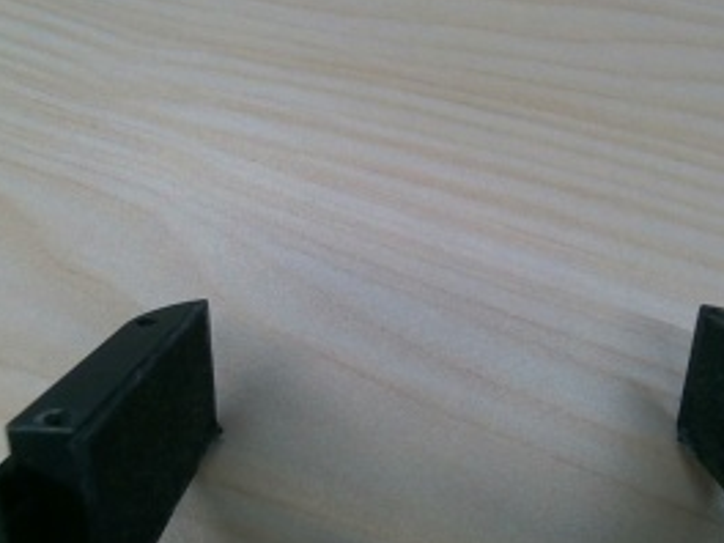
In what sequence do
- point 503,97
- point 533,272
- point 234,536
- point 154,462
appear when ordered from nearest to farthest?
1. point 154,462
2. point 234,536
3. point 533,272
4. point 503,97

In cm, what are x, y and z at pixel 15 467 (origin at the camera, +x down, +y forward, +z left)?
(1.9, 5.9, 3.4)

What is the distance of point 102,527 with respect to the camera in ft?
0.20

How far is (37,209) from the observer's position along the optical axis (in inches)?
4.98

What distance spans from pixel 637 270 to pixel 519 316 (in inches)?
1.03

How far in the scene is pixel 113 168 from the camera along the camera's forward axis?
13.2 centimetres

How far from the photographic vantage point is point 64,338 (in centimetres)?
11.1

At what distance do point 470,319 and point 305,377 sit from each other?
0.105 feet

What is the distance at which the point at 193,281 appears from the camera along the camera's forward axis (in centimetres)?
11.6

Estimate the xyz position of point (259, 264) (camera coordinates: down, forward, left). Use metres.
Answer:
(-0.001, 0.118, 0.020)

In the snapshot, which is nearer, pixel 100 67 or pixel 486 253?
pixel 486 253

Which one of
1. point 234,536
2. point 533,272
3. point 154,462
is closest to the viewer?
point 154,462

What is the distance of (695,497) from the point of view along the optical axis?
9.2cm

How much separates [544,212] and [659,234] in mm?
23

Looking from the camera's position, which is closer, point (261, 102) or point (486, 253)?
point (486, 253)

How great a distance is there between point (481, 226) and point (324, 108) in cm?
4.7

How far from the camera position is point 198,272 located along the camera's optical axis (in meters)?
0.12

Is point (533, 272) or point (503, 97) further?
point (503, 97)

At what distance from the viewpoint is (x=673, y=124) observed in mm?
133

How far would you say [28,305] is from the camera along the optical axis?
115 millimetres

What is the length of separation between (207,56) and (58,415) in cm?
11.1

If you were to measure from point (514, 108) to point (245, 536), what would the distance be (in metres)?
0.10

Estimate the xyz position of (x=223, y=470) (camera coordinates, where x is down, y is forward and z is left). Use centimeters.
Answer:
(3.3, 9.8, 2.3)
